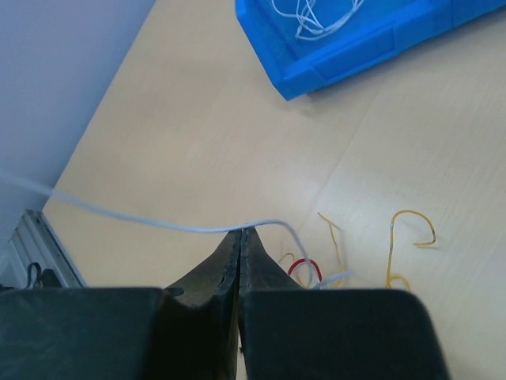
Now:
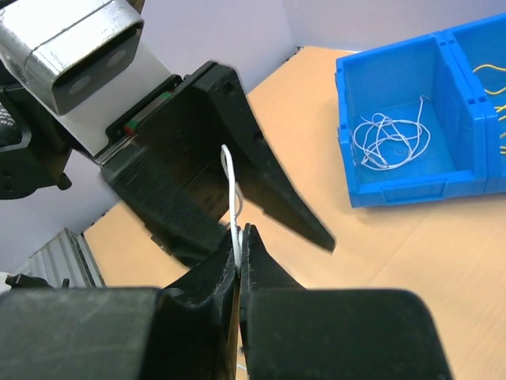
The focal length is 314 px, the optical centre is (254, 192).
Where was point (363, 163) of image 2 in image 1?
[297, 36]
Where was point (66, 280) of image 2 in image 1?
[37, 264]
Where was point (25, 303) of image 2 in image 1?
on the gripper
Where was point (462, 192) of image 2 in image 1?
[421, 35]
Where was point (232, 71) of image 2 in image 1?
moved
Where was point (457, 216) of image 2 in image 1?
[423, 71]
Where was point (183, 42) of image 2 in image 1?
out of view
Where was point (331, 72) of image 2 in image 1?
out of view
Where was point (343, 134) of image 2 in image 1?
[238, 2]
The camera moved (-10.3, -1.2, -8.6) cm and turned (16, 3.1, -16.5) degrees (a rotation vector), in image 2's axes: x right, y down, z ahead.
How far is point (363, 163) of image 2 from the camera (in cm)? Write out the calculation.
Match in image 1: (297, 36)
Lens distortion: small
Corrected for the turn = (297, 36) rotated by (-16, -3.1, 16.5) degrees = (304, 148)
Disparity in x = 304 − 363 = -59 px
Pixels from centre = 304 − 254 = 50 px
Depth = (focal length × move right − pixels from centre × move ahead) / disparity = (314 × (-10.3) − 50 × (-8.6)) / (-59) = (-3234.2 − (-430)) / (-59) = -2804.2 / (-59) = 47.5 cm
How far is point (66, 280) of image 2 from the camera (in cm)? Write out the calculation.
Match in image 1: (37, 264)
Lens distortion: small
Corrected for the turn = (37, 264) rotated by (-16, -3.1, 16.5) degrees = (-35, 290)
Disparity in x = -35 − 66 = -101 px
Pixels from centre = -35 − 254 = -289 px
Depth = (focal length × move right − pixels from centre × move ahead) / disparity = (314 × (-10.3) − (-289) × (-8.6)) / (-101) = (-3234.2 − 2485.4) / (-101) = -5719.6 / (-101) = 56.6 cm
